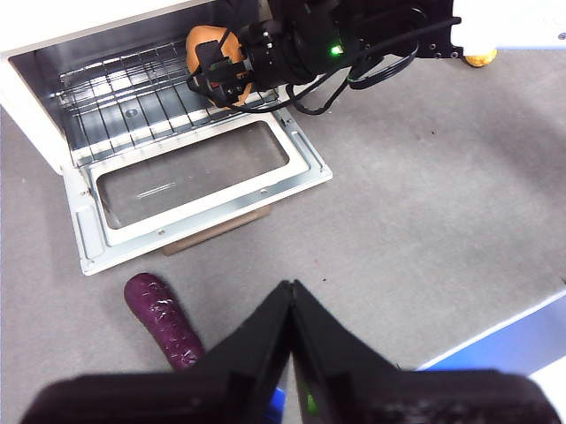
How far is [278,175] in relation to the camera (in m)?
0.480

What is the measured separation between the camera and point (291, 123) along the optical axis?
52.8cm

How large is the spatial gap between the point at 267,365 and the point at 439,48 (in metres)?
0.300

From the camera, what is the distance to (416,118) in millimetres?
582

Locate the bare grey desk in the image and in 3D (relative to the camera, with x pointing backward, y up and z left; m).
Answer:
[425,203], at (-0.508, 0.011, -0.172)

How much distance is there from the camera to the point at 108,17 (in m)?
0.376

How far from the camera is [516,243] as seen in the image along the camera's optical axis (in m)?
0.478

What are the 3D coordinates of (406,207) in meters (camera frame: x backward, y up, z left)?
(-0.506, 0.007, -0.147)

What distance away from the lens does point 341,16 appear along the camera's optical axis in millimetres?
320

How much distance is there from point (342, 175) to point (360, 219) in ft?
0.230

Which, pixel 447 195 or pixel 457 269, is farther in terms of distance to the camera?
pixel 447 195

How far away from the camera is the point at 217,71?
1.344 feet

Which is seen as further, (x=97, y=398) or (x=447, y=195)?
(x=447, y=195)

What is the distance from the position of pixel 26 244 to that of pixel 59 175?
10.4 cm

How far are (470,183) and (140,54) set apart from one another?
503mm

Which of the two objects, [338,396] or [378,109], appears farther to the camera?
[378,109]

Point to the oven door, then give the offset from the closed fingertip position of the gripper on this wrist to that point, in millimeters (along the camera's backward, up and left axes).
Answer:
(198, 182), offset (-408, 70, 122)

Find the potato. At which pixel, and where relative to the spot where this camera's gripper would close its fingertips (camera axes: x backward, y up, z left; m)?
(194, 47), offset (-0.322, 0.212, 0.107)

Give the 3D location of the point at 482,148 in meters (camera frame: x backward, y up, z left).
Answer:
(-0.551, 0.087, -0.263)

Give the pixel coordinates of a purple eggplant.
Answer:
(164, 320)

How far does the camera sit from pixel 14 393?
1.318ft
